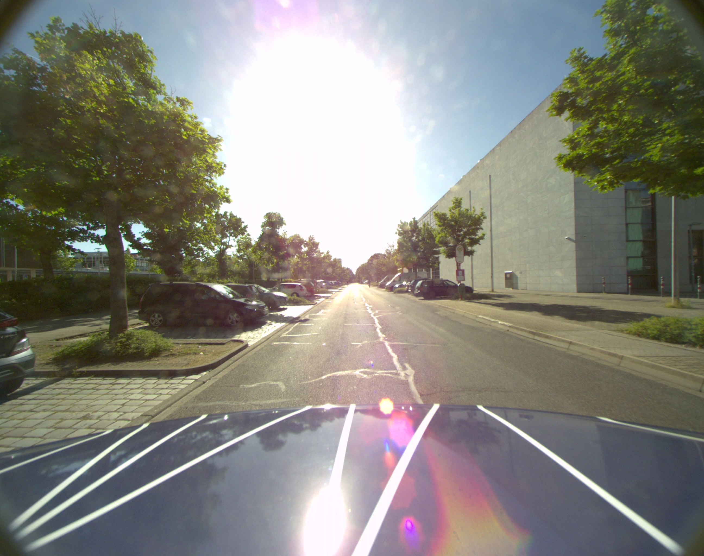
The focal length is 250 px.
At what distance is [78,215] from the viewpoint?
5140 mm

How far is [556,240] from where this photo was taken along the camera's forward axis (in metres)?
19.0

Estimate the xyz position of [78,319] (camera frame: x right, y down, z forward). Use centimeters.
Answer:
(-1154, 162, 1039)

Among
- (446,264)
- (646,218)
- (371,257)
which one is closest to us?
(646,218)

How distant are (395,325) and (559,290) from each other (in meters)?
17.3

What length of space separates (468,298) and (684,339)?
1127 cm

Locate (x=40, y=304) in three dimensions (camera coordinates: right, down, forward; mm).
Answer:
(-13122, 996, 10364)

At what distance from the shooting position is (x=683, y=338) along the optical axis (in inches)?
195

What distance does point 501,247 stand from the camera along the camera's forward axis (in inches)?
1030

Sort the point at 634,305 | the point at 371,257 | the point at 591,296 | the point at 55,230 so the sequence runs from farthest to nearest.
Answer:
the point at 371,257 > the point at 591,296 > the point at 55,230 > the point at 634,305

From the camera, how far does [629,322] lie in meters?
7.59

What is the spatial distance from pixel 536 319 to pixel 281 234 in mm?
13543

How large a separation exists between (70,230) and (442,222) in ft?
68.2

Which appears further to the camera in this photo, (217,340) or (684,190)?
(217,340)

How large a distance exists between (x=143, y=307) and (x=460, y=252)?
625 inches

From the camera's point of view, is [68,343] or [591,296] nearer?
[68,343]

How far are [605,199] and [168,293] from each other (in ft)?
86.7

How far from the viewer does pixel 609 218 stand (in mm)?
17339

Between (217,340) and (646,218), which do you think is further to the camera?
(646,218)

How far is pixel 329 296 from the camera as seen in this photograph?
87.1ft

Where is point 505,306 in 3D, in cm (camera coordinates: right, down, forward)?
(763, 131, 1245)

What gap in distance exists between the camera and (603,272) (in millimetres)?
17301

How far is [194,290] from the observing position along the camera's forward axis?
28.8 feet
